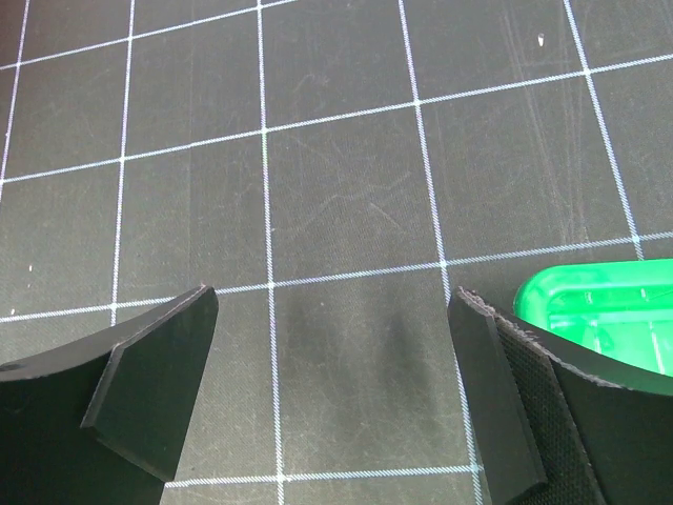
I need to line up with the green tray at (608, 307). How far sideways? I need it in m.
0.139 m right
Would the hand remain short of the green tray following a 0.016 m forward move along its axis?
yes
